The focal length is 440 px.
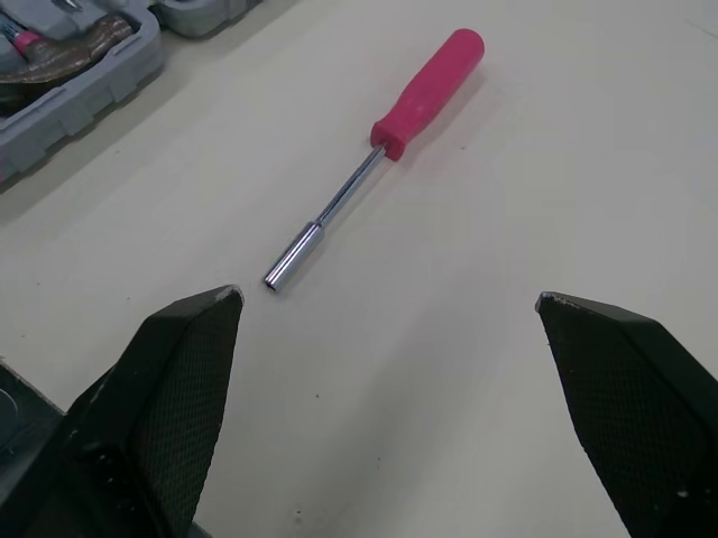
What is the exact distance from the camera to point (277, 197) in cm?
20.3

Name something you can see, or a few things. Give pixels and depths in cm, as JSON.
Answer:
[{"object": "pink nut driver", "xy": [381, 146], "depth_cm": 21.5}]

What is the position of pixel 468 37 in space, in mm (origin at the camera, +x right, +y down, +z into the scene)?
(57, -124, 228)

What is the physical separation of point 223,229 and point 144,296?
0.04 m

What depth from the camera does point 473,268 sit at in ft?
0.66

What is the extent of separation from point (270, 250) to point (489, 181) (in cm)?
11.5

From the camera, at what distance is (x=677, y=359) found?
0.07 metres

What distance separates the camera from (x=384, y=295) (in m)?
0.19

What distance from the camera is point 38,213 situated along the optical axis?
18.5cm

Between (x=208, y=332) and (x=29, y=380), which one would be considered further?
(x=29, y=380)

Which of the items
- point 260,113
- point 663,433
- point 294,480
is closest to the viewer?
point 663,433

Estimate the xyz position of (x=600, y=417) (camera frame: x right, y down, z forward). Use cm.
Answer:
(4.3, 2.6, 7.7)

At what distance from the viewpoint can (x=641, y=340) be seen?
70mm

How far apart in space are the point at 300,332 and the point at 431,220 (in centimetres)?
8.2

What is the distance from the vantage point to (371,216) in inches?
8.10

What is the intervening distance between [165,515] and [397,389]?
123 millimetres

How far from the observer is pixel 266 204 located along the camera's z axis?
0.660 feet
